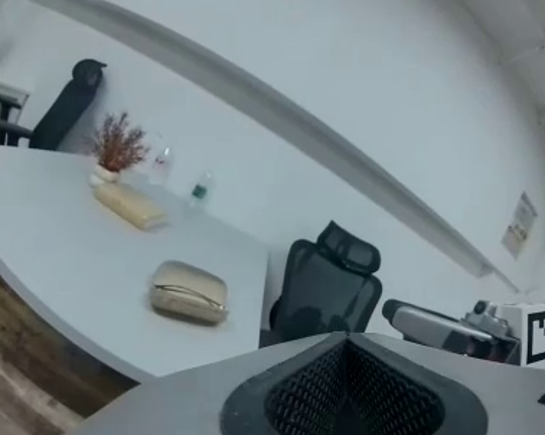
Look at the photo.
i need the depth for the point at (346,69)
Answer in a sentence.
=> From the look of it, the point at (346,69) is 100.3 centimetres from the camera.
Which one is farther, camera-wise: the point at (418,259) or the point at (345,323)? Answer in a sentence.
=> As for the point at (418,259) and the point at (345,323), the farther away is the point at (418,259).
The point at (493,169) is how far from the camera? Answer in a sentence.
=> From the lens, the point at (493,169) is about 104.5 centimetres away.
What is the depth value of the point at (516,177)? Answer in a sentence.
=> The distance between the lens and the point at (516,177) is 104.7 centimetres.
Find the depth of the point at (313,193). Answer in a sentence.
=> The z-distance from the camera to the point at (313,193) is 123.0 centimetres.
